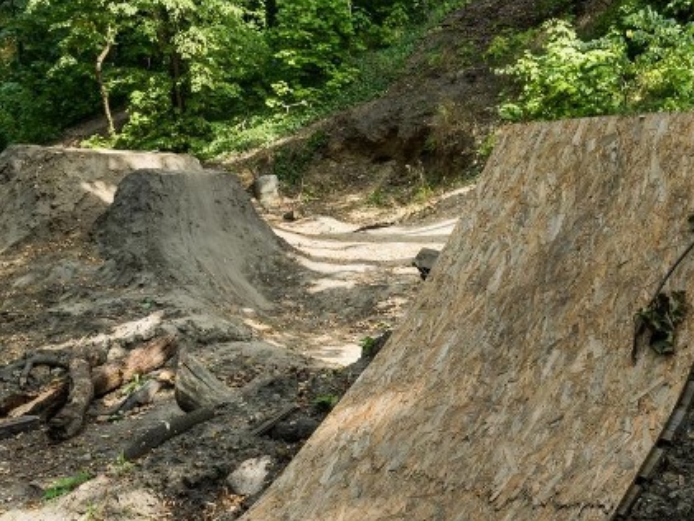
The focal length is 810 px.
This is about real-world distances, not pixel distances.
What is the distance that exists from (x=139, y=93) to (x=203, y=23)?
2.45 metres

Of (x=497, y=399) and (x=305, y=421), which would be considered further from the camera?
(x=305, y=421)

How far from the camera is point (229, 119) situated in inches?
786

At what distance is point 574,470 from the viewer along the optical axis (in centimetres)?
318

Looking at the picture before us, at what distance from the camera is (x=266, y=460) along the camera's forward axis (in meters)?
4.88

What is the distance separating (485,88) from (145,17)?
7.60 m

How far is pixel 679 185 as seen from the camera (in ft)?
11.8

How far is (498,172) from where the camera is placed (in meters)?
4.57

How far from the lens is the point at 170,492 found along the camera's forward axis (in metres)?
4.96

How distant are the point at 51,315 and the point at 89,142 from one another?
11.7 meters

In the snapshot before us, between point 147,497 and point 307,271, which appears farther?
point 307,271

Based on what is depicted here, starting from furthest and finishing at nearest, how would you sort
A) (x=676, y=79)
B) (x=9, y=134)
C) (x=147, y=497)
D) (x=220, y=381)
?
1. (x=9, y=134)
2. (x=676, y=79)
3. (x=220, y=381)
4. (x=147, y=497)

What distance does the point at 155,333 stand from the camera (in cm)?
774

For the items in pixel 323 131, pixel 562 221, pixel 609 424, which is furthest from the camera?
pixel 323 131

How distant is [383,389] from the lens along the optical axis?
4332mm

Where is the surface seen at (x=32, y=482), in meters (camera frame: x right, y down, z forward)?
(-2.20, 1.55, 5.66)

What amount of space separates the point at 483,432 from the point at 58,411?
4296mm

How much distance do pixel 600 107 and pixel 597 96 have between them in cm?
12

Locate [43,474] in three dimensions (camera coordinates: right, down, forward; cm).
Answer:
(-216, 152, 577)

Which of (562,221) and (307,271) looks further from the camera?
(307,271)

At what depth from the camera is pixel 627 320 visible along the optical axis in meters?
3.43

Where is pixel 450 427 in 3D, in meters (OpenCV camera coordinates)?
(0.48, 0.78, 3.79)

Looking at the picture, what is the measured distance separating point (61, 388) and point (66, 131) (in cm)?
2059
